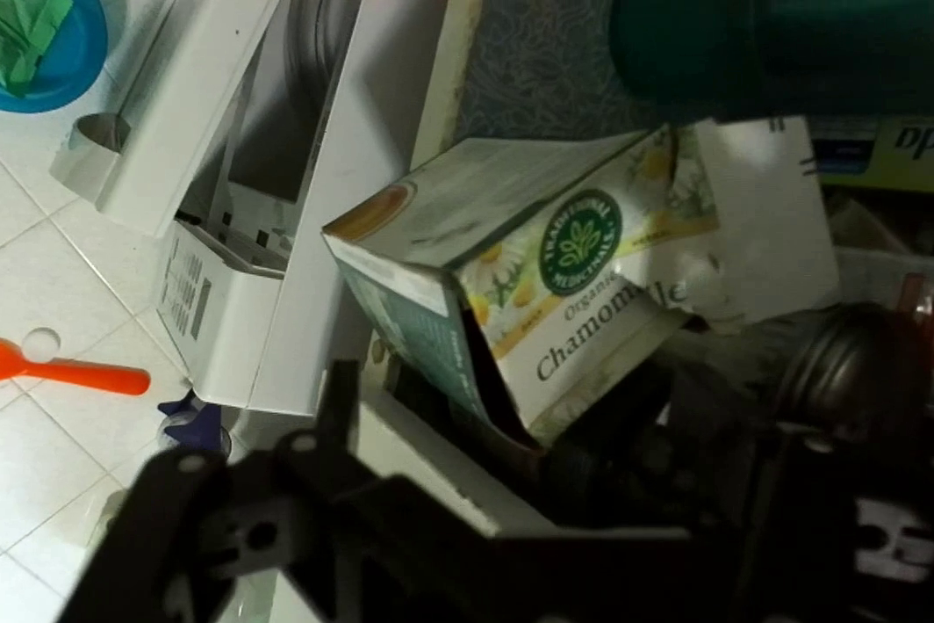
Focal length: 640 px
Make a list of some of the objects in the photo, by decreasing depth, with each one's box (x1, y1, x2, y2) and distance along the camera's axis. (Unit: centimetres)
- small white round object: [21, 327, 61, 363]; 55.3 cm
- chamomile tea box: [324, 122, 755, 446]; 17.6 cm

